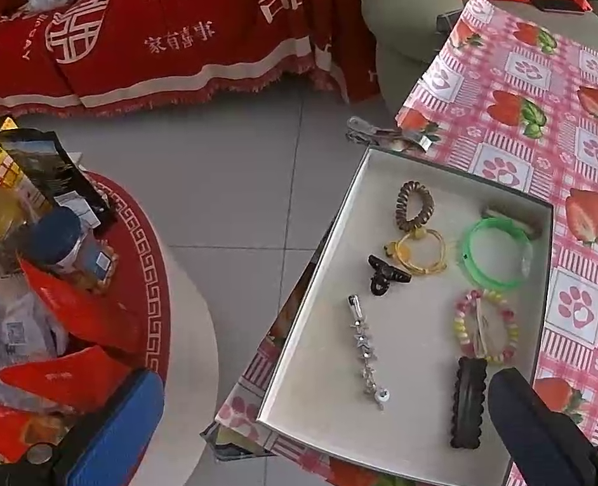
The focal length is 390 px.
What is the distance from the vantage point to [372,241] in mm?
380

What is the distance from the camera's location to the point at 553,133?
0.434 m

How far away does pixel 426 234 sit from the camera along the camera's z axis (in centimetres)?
37.5

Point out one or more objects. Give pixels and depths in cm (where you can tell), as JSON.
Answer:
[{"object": "shallow white tray", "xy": [321, 345], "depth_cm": 33.9}, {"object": "round white side table", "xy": [169, 332], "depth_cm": 57.6}, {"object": "metal clip", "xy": [385, 136]}, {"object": "red-covered sofa", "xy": [143, 2], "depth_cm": 94.1}]

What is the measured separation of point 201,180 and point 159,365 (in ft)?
2.285

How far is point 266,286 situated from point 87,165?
2.671 ft

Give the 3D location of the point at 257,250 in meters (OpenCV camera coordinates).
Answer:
(-0.108, 0.020, 1.014)

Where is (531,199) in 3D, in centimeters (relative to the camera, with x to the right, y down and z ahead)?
(24.2, -4.7, 35.6)

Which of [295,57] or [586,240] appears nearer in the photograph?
[586,240]

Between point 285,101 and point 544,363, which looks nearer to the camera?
point 544,363

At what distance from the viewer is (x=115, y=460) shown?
7.8 cm

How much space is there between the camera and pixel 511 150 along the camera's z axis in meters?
0.425

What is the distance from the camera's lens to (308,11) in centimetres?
90.7

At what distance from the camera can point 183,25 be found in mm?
971

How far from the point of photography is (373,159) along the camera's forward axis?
406 mm

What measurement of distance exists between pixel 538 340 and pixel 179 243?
93.7cm

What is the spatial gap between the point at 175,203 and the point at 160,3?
0.608 metres

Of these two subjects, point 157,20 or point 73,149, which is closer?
point 157,20
